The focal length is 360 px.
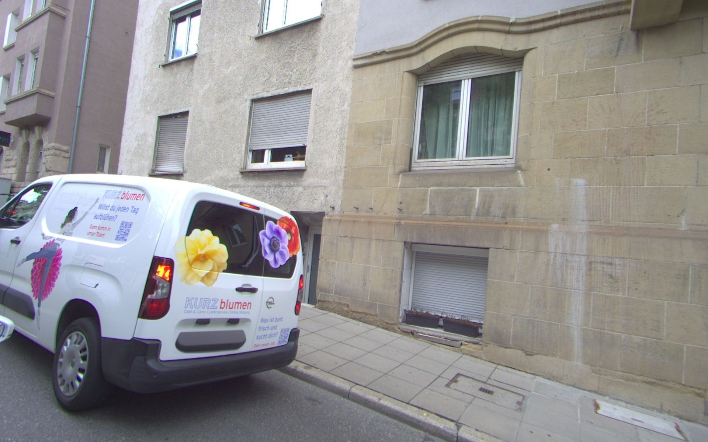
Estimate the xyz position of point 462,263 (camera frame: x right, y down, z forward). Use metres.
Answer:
(1.80, 0.54, 6.16)

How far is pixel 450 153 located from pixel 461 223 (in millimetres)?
1505

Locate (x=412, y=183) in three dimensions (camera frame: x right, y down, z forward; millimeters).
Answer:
(994, -790, 6367)

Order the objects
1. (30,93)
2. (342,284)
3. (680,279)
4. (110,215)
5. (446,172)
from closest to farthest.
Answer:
(110,215) → (680,279) → (446,172) → (342,284) → (30,93)

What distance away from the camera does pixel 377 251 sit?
21.4 feet

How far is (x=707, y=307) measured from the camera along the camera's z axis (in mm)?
4258

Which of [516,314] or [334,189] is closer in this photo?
[516,314]

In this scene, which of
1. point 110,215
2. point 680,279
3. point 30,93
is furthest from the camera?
point 30,93

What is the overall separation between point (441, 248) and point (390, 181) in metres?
1.47

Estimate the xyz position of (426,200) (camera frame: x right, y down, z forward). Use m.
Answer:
(1.21, -0.49, 6.22)

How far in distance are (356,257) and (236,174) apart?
3.95 metres

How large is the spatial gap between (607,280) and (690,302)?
83 cm

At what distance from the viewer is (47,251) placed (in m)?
3.21

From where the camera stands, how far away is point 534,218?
5.36 meters

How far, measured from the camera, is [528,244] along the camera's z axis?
208 inches

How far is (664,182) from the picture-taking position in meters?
4.63

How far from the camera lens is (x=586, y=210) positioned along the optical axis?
16.5ft

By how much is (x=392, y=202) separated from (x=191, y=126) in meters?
6.41

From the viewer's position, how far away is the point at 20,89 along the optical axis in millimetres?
15428

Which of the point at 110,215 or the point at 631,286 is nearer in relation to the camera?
the point at 110,215

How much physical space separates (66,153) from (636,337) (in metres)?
18.6

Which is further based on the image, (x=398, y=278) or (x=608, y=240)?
(x=398, y=278)

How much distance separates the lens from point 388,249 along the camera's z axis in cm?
641
